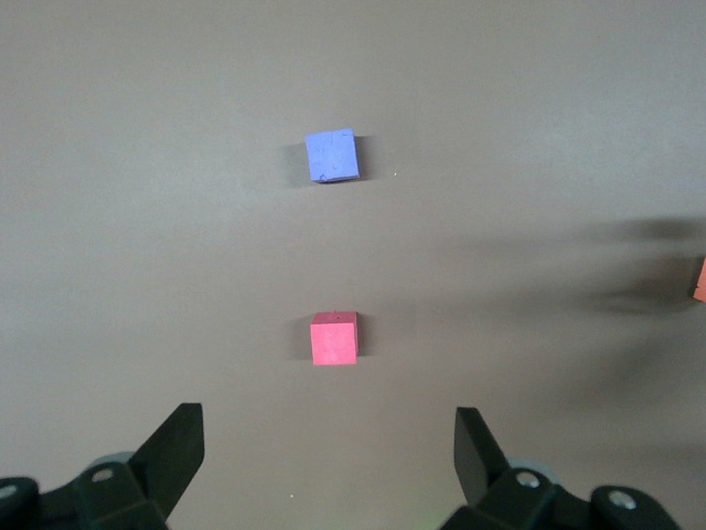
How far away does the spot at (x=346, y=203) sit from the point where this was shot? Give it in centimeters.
61.1 centimeters

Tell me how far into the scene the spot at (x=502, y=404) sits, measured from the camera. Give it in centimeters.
64.9 centimeters

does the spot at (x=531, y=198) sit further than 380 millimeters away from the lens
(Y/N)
Y

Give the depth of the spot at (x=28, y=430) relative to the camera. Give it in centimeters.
68.5 centimeters

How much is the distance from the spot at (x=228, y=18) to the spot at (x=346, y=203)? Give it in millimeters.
297 millimeters

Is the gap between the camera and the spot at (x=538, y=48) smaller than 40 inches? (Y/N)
Y

